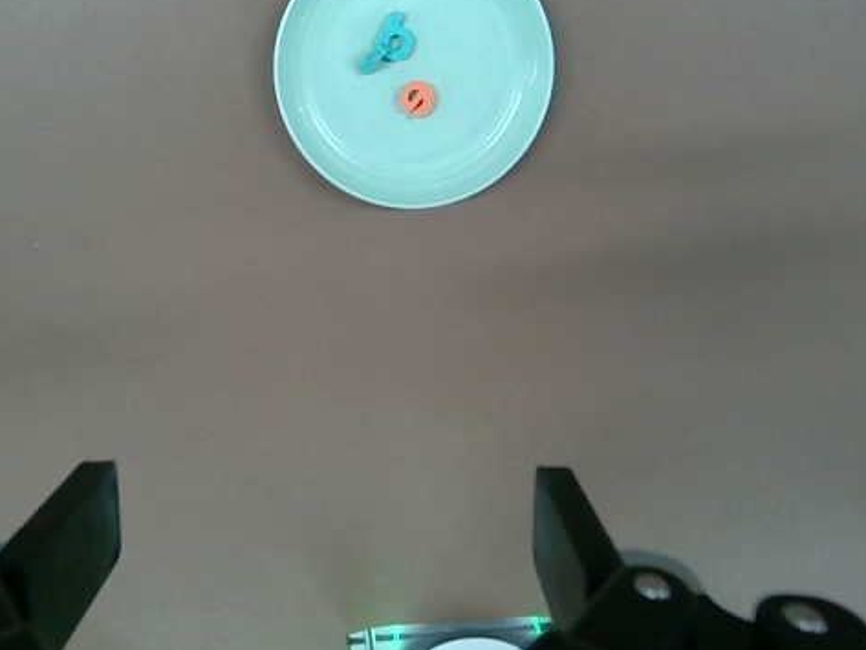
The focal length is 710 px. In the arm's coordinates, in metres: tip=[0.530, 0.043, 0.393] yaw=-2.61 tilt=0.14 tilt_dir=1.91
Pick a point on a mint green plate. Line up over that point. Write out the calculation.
Mint green plate: pixel (475, 15)
Spot straight below the gripper: (373, 176)
Offset right in the picture ≈ 0.075 m
Offset up in the picture ≈ 0.117 m
Picture right, in the arm's axes = (cos(yaw), sin(yaw)) = (cos(-2.61), sin(-2.61)) = (-0.862, -0.507)
Picture up, in the arm's axes = (-sin(yaw), cos(yaw)) = (0.507, -0.862)
Move = offset right × picture right + offset up × picture up = 0.075 × (-0.862, -0.507) + 0.117 × (0.507, -0.862) = (-0.005, -0.139) m
Goal = tip + move = (0.530, 0.043) + (-0.005, -0.139) = (0.525, -0.096) m
Distance to move = √((-0.005)² + (-0.139)²) = 0.139 m
Lined up to begin with (within 0.02 m)? 0.139 ≥ 0.02, so no
